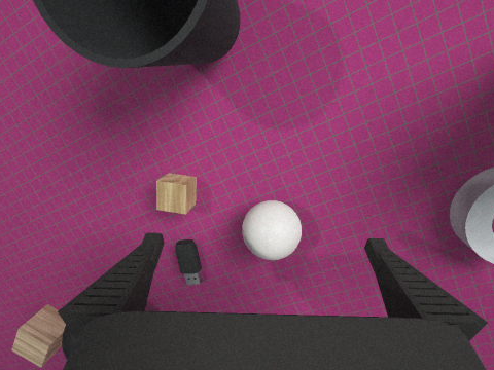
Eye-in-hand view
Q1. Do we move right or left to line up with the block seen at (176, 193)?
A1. Left

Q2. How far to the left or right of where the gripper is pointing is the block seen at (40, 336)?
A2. 7.6 inches left

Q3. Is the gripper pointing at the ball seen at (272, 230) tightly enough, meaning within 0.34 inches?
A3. No

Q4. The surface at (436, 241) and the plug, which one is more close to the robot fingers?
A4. The plug

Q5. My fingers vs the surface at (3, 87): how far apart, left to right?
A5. 7.8 inches left

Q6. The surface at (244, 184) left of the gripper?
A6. Yes

